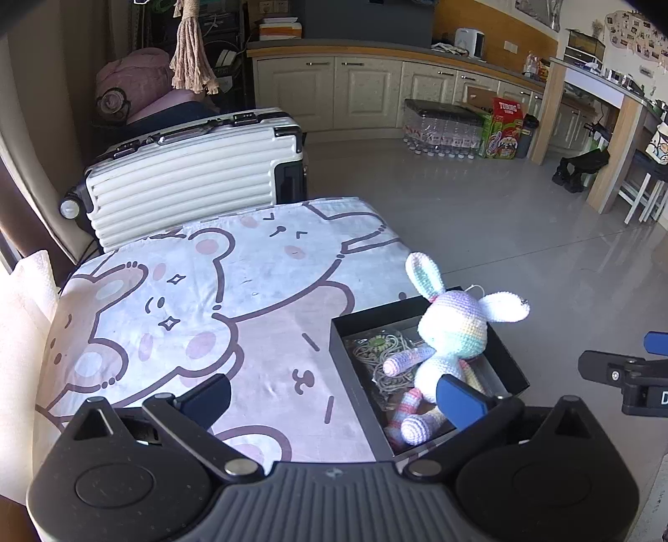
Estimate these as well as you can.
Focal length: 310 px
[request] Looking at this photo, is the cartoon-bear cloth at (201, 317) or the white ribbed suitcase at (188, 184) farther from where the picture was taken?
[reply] the white ribbed suitcase
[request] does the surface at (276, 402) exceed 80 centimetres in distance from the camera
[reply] nope
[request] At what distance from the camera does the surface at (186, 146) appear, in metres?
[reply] 0.487 metres
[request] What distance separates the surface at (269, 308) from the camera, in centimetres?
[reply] 46.1 centimetres
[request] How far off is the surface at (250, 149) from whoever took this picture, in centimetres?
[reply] 53.7 centimetres
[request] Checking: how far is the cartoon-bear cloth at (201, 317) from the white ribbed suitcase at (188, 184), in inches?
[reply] 11.3 inches
